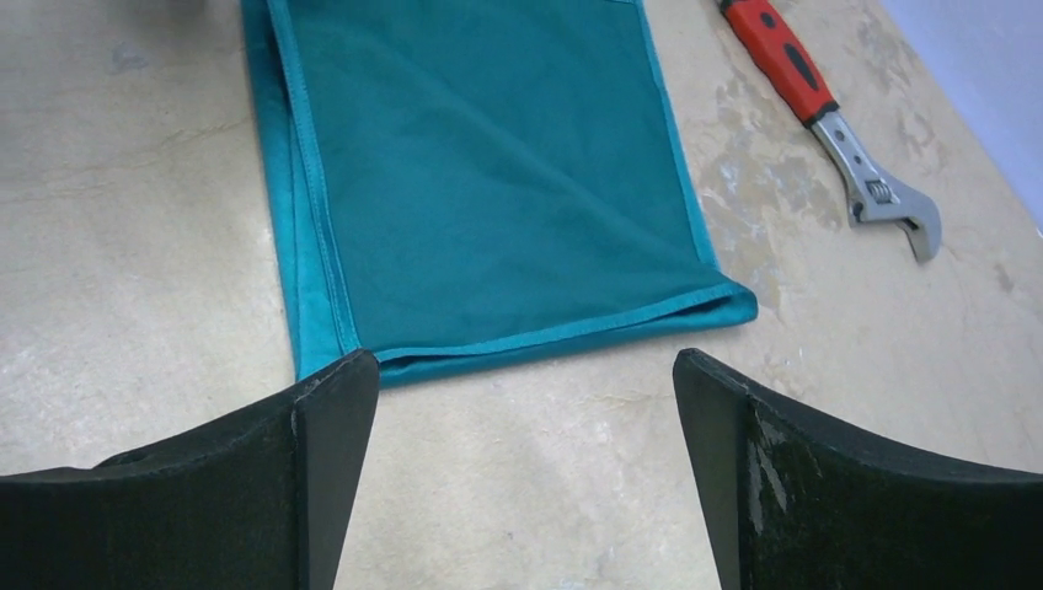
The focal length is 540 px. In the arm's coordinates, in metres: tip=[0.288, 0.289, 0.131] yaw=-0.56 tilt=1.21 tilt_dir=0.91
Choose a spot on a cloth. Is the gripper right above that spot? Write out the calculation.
Cloth: at (490, 226)
Going straight down, the gripper lands at: (464, 406)
Error right in the picture: about 0.009 m
Error up in the picture: about 0.094 m
Picture right, in the arm's axes = (cos(yaw), sin(yaw)) = (cos(-0.56), sin(-0.56)) = (0.847, -0.531)
Picture up, in the arm's axes = (-sin(yaw), cos(yaw)) = (0.531, 0.847)
Move = error right * picture right + error up * picture up = 0.009 * (0.847, -0.531) + 0.094 * (0.531, 0.847) = (0.058, 0.075) m
Target = tip + move = (0.288, 0.289) + (0.058, 0.075) = (0.346, 0.364) m
Distance to move = sqrt(0.058^2 + 0.075^2) = 0.095 m
Lined up (within 0.02 m)? 0.095 >= 0.02, so no
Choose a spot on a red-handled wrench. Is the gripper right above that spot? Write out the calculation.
Red-handled wrench: at (884, 199)
Going straight down, the gripper lands at: (464, 406)
Error right in the picture: about 0.281 m
Error up in the picture: about 0.145 m
Picture right, in the arm's axes = (cos(yaw), sin(yaw)) = (cos(-0.56), sin(-0.56)) = (0.847, -0.531)
Picture up, in the arm's axes = (-sin(yaw), cos(yaw)) = (0.531, 0.847)
Move = error right * picture right + error up * picture up = 0.281 * (0.847, -0.531) + 0.145 * (0.531, 0.847) = (0.315, -0.026) m
Target = tip + move = (0.288, 0.289) + (0.315, -0.026) = (0.603, 0.263) m
Distance to move = sqrt(0.315^2 + (-0.026)^2) = 0.316 m
Lined up (within 0.02 m)? 0.316 >= 0.02, so no
